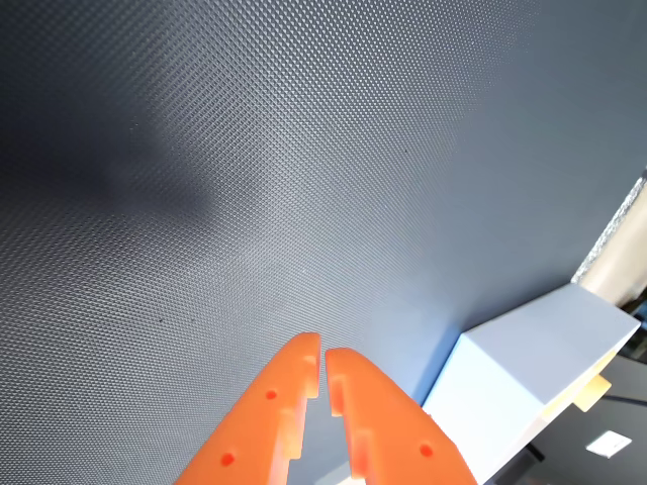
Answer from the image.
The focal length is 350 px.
the point at column 525, row 99 depth from viewpoint (centimeters) = 20.8
dist the point at column 13, row 444 to the point at column 100, row 208 (centimeters) = 12.6
real distance the point at column 255, row 158 to the point at column 525, row 99 (centimeters) = 17.0
farther of the point at column 561, row 304 and the point at column 213, row 416 = point at column 561, row 304
